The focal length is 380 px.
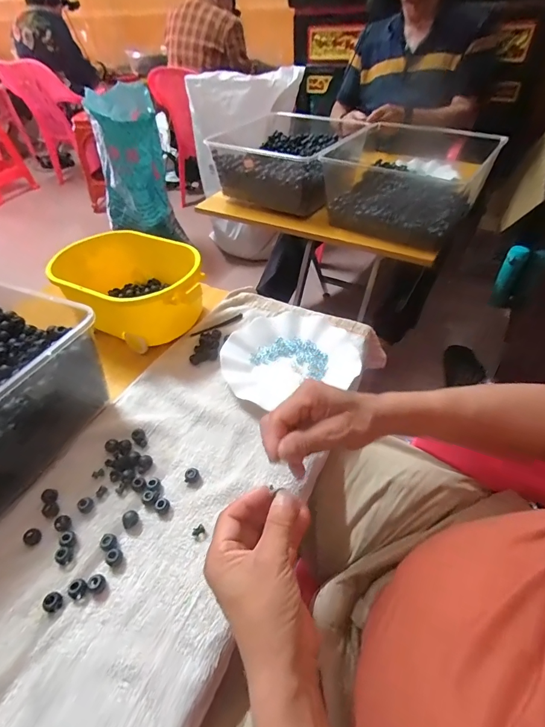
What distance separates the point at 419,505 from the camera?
429mm

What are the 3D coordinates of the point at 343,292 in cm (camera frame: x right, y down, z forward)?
(22.3, -22.3, 118.4)

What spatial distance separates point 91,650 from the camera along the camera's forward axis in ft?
1.044

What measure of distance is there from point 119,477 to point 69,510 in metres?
0.056

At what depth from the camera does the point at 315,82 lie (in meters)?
1.560

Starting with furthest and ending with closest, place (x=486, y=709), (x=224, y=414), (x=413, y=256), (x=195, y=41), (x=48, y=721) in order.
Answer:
(x=195, y=41)
(x=413, y=256)
(x=224, y=414)
(x=48, y=721)
(x=486, y=709)

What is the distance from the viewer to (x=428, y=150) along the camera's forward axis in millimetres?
1187

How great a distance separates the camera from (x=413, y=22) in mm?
1208

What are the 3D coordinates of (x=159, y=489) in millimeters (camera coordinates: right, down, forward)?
(-123, 137, 415)

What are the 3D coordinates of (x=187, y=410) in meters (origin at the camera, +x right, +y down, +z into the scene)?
(-0.110, 0.060, 0.488)

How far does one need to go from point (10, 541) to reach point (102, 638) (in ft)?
0.467

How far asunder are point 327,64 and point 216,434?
1.650 m

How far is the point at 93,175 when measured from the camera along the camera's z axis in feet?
6.943

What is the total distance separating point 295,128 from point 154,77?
1.206 metres

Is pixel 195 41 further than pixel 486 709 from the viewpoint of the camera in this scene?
Yes

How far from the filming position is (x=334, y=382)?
1.684ft

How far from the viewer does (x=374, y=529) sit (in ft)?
1.397

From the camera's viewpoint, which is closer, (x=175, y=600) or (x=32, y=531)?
(x=175, y=600)

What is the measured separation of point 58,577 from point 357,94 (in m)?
1.843

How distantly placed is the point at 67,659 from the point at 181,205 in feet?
7.573

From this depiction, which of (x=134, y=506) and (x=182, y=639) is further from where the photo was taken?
(x=134, y=506)

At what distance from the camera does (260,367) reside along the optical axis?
0.533 metres

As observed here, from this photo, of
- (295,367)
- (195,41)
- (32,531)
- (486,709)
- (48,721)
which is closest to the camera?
(486,709)
